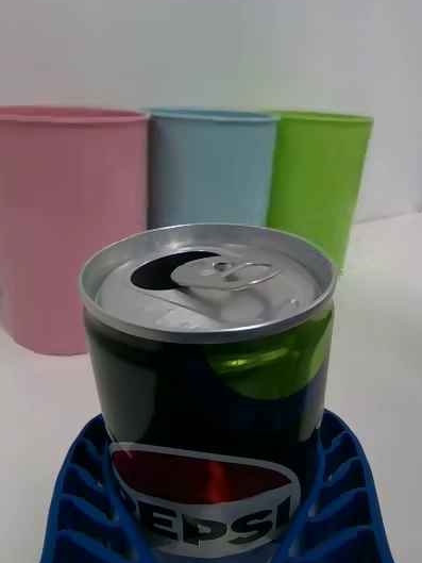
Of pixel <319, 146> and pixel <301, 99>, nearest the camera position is pixel <319, 146>.
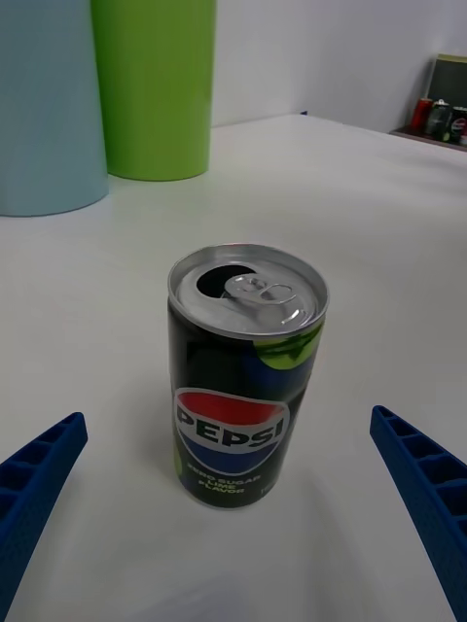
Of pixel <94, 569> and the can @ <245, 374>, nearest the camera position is the can @ <245, 374>.
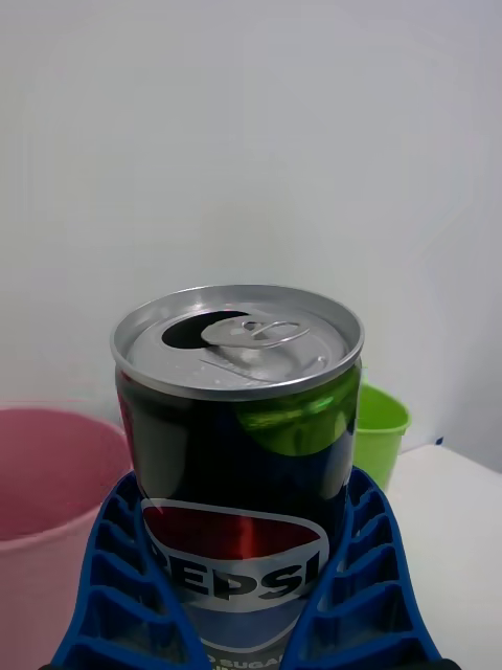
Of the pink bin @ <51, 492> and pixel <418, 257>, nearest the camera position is the pink bin @ <51, 492>.
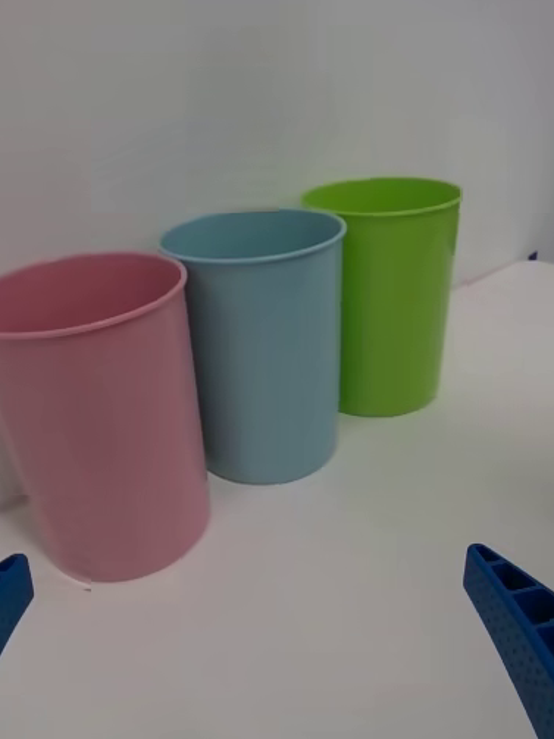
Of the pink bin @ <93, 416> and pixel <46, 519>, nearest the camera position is the pink bin @ <93, 416>.
